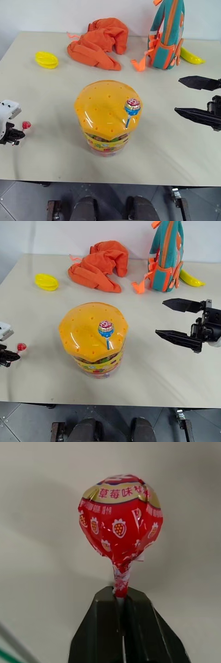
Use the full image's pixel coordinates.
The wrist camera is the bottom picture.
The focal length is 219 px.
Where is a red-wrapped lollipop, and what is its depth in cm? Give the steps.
Position in the image: (120, 518)
Edge pixels: (94, 548), (161, 513)
Apparent size = sqrt((161 - 94)^2 + (548 - 513)^2) = 76 px
True size: about 2.7 cm
Depth = focal length * true size / apparent size = 219 * 2.7 / 76 = 7.8 cm
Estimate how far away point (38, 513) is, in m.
0.102
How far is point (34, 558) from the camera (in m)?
0.107
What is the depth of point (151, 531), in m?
0.075
